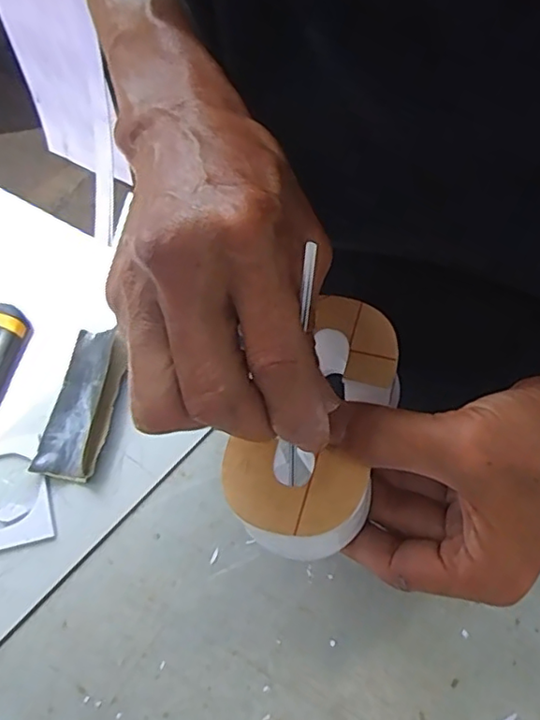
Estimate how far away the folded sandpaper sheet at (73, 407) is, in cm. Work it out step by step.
Endpoints: (115, 327), (59, 479)
Actual size ≈ 13.9 cm
Size in pixels = √((115 − 59)² + (479 − 327)²) = 162 px
Focal length ≈ 580 px
Depth = focal length × actual size ÷ size in pixels = 580 × 13.9 ÷ 162 = 49.8 cm
